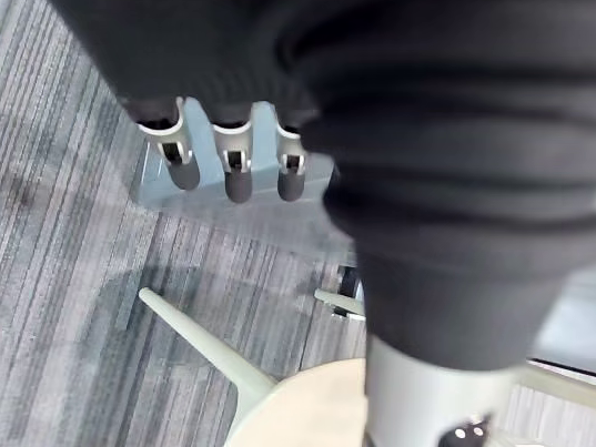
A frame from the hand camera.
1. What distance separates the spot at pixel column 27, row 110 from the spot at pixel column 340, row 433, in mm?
About 574 mm
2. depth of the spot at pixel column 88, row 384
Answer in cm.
About 52.2 cm
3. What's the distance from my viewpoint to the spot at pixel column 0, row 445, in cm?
About 45.5 cm
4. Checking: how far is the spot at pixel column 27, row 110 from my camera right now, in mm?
About 476 mm
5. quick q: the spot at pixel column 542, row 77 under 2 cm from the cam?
No
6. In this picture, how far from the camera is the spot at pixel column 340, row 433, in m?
About 0.277 m
